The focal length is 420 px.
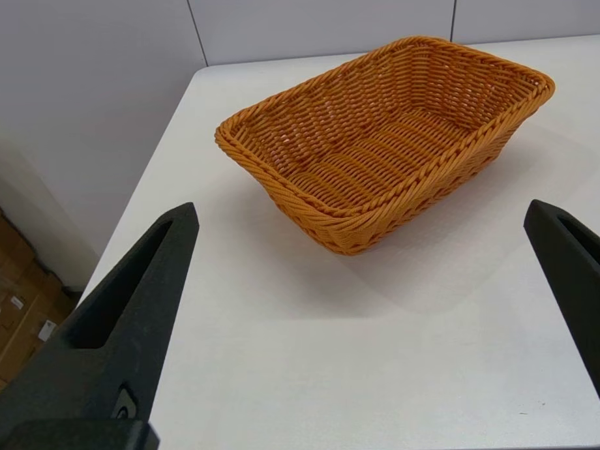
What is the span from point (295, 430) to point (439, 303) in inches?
5.76

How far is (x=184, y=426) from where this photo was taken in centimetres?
28.8

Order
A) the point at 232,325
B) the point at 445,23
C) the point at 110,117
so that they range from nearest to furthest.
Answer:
1. the point at 232,325
2. the point at 445,23
3. the point at 110,117

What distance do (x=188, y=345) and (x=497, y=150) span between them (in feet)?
1.13

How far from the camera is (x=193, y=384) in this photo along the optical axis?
308 millimetres

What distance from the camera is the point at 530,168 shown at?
434 mm

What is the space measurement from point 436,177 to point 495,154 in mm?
140

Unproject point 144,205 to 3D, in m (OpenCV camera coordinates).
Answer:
(-0.163, -0.021, 0.462)

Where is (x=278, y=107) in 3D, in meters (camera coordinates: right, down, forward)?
(-0.020, -0.117, 0.428)

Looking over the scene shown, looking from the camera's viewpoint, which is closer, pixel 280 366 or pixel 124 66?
pixel 280 366

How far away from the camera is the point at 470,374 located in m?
0.28

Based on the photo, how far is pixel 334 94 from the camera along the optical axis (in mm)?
463

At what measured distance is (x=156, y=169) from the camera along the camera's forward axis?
1.661 feet

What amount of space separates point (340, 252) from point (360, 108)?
0.20 meters

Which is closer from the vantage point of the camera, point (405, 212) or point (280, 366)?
point (280, 366)

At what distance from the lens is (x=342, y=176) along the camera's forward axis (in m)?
0.45

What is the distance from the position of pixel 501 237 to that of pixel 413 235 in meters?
0.08

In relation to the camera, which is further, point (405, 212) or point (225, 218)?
point (225, 218)

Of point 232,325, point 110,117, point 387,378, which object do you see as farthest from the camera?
point 110,117

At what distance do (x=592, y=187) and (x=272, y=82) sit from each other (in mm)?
443

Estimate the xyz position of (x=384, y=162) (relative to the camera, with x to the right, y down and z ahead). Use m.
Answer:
(0.094, -0.069, 0.460)

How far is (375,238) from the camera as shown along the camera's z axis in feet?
1.22

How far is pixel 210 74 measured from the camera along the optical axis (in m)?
0.68
